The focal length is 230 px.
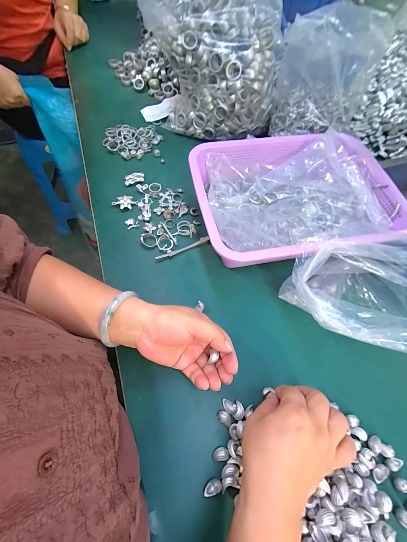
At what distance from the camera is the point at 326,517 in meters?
0.214

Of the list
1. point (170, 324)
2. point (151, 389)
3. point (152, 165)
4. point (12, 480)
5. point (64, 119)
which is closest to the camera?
point (12, 480)

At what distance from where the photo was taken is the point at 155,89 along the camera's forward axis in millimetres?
562

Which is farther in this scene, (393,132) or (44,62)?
(44,62)

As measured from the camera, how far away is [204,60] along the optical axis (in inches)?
15.84

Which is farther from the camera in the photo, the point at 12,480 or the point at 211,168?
the point at 211,168

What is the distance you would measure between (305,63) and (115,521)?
0.661 meters

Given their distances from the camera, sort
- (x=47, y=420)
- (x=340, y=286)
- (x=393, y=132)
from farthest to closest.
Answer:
(x=393, y=132), (x=340, y=286), (x=47, y=420)

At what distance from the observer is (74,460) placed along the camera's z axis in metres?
0.147

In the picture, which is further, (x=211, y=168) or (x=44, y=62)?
(x=44, y=62)

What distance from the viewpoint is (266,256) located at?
29.3 centimetres

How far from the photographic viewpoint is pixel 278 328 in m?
0.330

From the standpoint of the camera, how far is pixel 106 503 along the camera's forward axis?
147mm

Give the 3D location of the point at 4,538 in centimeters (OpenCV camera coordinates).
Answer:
(-10.3, 13.9, 10.6)

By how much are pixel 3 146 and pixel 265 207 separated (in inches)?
68.84

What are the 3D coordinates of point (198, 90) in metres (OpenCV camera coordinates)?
(-0.012, -0.328, 0.443)

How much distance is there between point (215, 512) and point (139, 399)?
13.6 centimetres

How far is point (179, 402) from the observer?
275 millimetres

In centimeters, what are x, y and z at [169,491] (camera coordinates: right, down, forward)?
(-3.7, 23.8, 23.3)

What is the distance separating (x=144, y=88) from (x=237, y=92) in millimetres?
278

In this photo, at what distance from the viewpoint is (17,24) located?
55.6cm

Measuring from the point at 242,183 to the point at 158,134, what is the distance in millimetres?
226

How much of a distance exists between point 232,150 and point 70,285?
1.049ft
